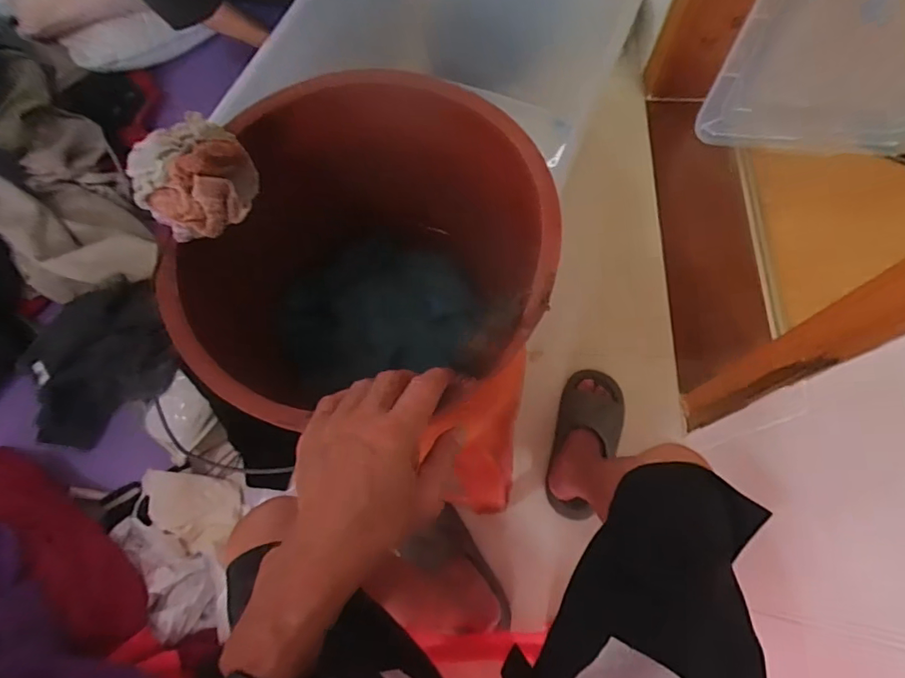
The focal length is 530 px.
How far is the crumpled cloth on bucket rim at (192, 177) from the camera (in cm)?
43.4
